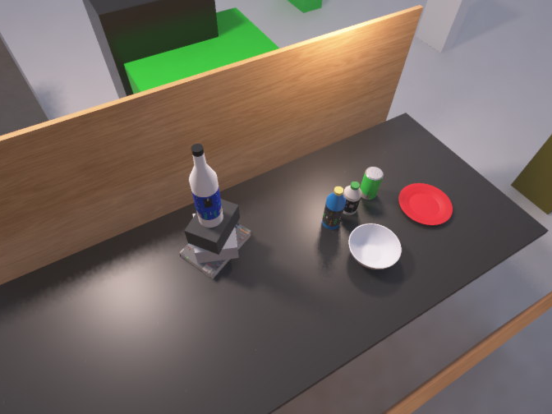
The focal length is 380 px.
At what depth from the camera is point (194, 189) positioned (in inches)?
40.07

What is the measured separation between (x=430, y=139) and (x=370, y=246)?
0.652 meters

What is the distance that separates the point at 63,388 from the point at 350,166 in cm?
123.1

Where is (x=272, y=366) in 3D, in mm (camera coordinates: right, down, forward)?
(-11, 457, 1080)

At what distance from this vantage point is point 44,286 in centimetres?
120.8

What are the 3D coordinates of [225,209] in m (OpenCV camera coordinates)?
(-0.161, 0.006, 1.198)

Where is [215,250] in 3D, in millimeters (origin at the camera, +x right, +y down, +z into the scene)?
(-187, 133, 1163)

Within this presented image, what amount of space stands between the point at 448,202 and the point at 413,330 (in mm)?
748

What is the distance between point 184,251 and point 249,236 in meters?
0.230

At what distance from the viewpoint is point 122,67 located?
1.980m

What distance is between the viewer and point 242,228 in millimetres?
1324

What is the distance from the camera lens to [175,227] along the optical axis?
4.451 ft

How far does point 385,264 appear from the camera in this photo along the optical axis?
1.267 meters

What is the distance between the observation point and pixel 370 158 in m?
1.584

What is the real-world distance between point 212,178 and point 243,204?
16.76 inches

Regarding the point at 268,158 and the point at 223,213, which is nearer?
the point at 223,213

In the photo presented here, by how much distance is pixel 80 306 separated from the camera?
1170mm

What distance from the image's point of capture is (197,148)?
0.935 meters

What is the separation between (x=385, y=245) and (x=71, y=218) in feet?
3.601
